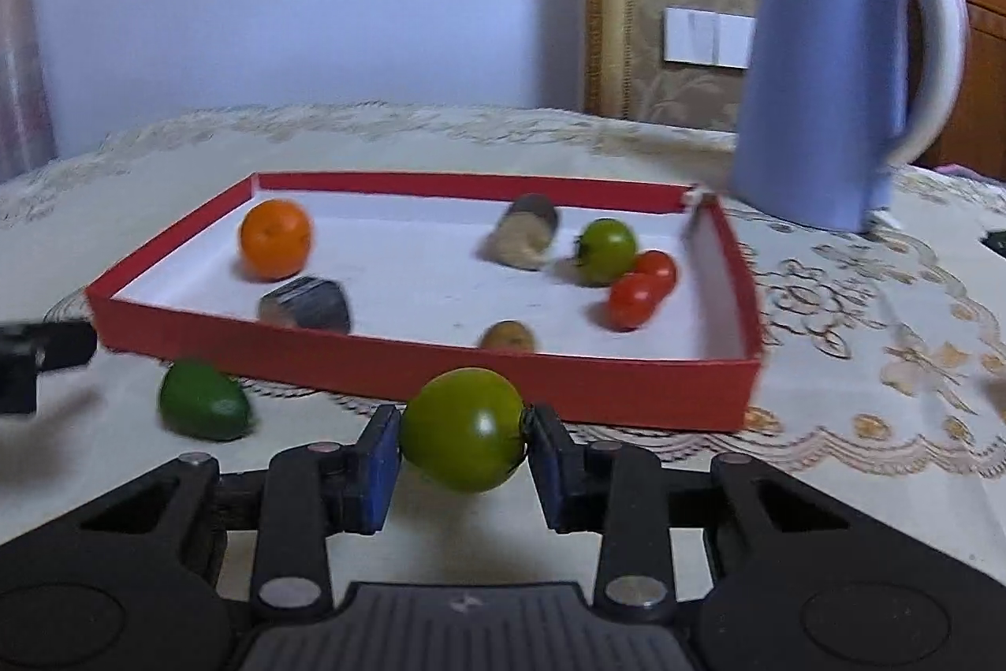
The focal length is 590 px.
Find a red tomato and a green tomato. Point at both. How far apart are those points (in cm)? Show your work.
Red tomato: pixel (635, 295), depth ≈ 27.5 cm
Green tomato: pixel (460, 430), depth ≈ 13.1 cm
Difference in the image plane ≈ 8.7 cm
Depth difference = 27.5 - 13.1 = 14.4 cm
Total distance = √(difference in the image plane² + depth difference²) = √(8.7² + 14.4²) = 16.8 cm
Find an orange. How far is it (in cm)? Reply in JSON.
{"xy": [275, 234], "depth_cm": 31.8}
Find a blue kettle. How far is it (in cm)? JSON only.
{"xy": [827, 124], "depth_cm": 36.8}
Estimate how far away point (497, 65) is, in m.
1.027
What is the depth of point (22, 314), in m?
0.307
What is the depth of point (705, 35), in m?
0.862
